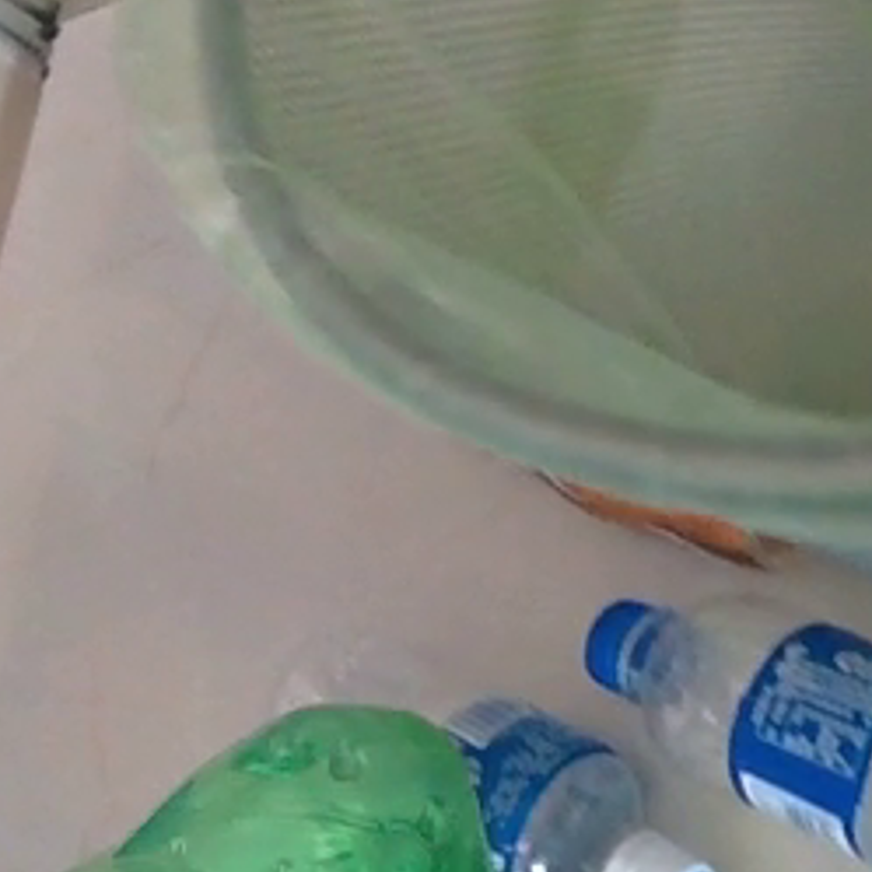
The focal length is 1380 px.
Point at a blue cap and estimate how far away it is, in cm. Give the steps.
Position in the image: (611, 646)
Edge pixels: (601, 683), (635, 599)
Span in the image = √((635 - 601)² + (683 - 599)²) = 91 px
True span ≈ 2.8 cm
Depth = focal length × true span / span in the image = 1380 × 2.8 / 91 = 42.5 cm
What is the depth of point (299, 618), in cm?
56.7
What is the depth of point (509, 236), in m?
0.264
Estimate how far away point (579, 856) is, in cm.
40.4
